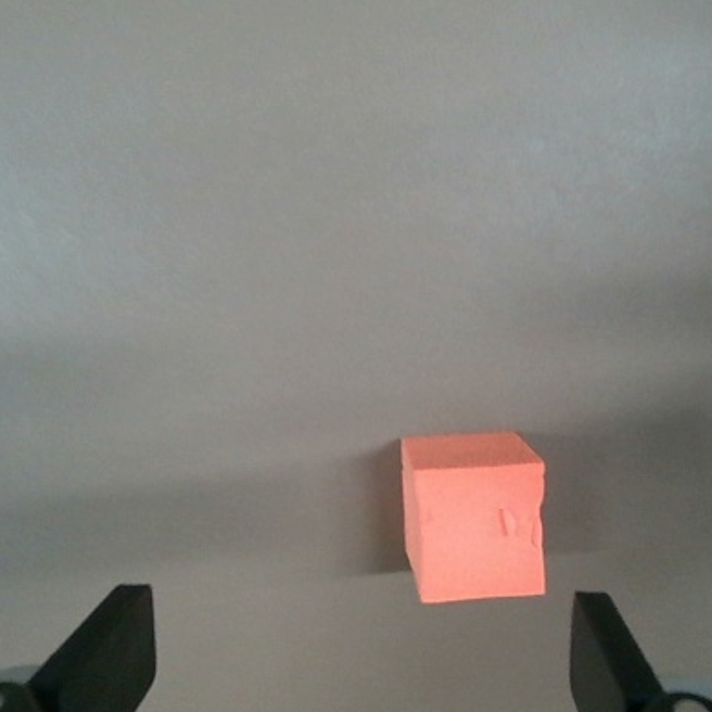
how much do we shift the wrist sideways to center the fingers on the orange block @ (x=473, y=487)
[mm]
Right: 38 mm.
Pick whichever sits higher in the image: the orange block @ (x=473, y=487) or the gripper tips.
The orange block @ (x=473, y=487).
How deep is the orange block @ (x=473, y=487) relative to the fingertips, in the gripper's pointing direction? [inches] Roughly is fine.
6 in.
